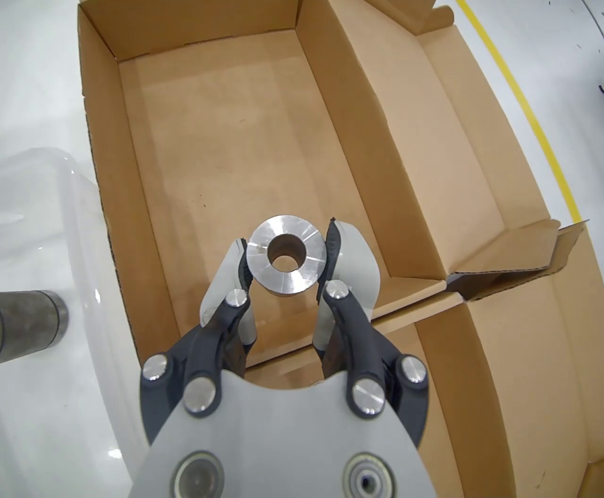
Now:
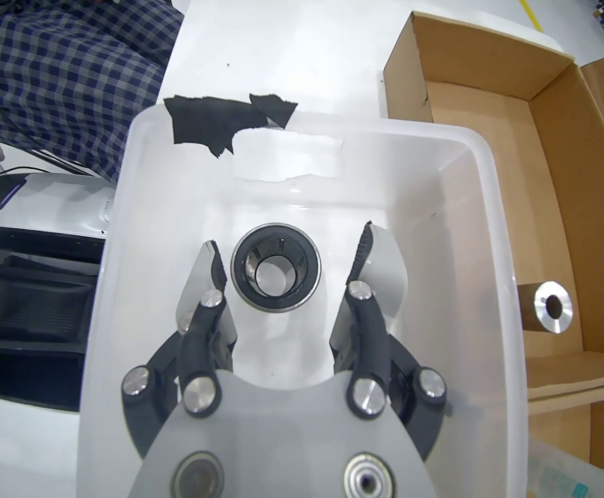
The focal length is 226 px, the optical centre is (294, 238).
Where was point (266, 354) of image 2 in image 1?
[57, 386]
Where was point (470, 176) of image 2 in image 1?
[69, 187]
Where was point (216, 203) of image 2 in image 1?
out of view
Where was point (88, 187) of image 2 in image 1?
out of view
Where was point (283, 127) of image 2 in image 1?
out of view
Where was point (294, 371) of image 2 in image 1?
[85, 393]
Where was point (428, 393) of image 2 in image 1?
on the gripper
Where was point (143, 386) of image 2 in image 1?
on the gripper
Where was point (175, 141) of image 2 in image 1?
out of view
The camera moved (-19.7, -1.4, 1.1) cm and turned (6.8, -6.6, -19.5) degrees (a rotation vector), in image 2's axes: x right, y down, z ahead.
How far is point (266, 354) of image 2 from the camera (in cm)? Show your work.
Match in image 1: (57, 386)
Lens distortion: too large to triangulate
Depth ≈ 17.6 cm
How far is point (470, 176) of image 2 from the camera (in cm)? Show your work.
Match in image 1: (69, 187)
Lens distortion: too large to triangulate
Depth ≈ 12.4 cm
